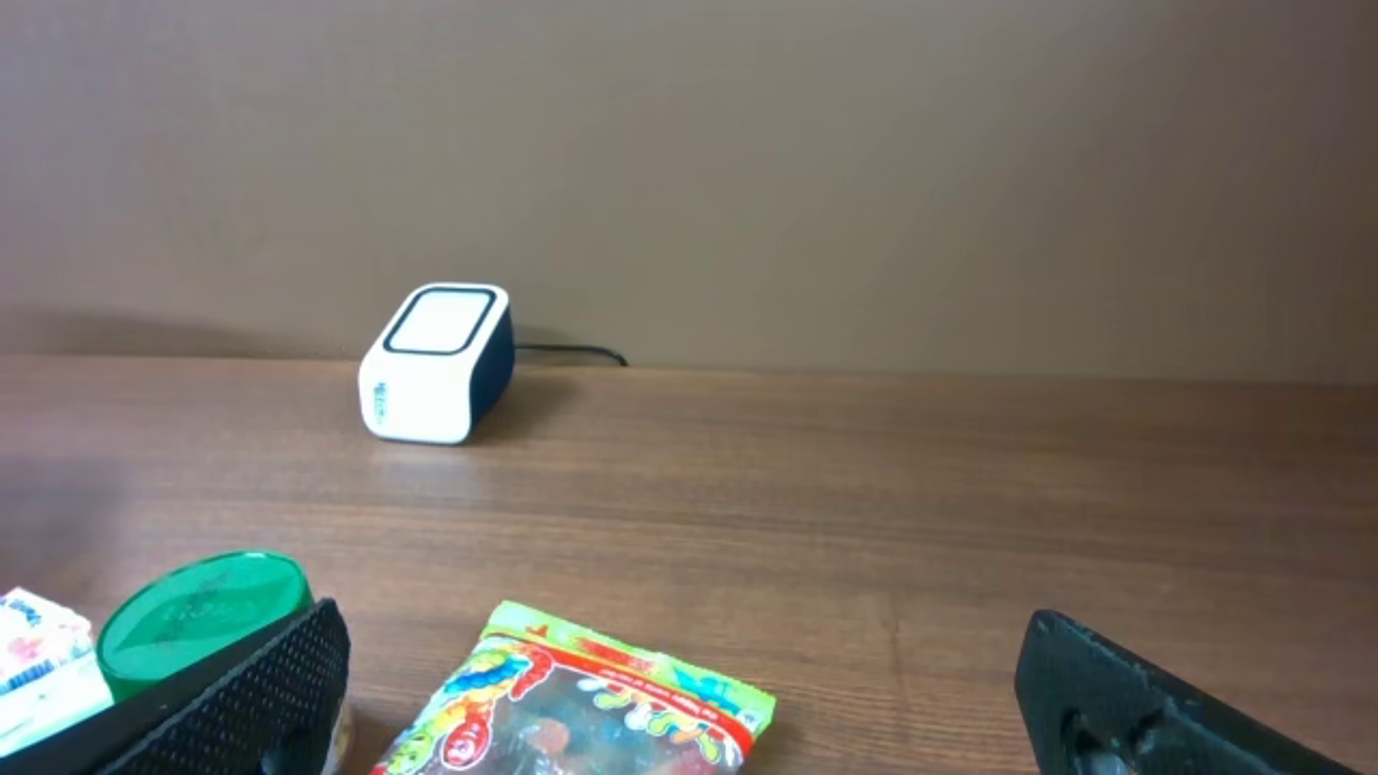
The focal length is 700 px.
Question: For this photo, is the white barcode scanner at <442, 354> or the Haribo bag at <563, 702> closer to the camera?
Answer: the Haribo bag

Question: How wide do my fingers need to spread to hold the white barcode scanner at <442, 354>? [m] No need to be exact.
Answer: around 0.11 metres

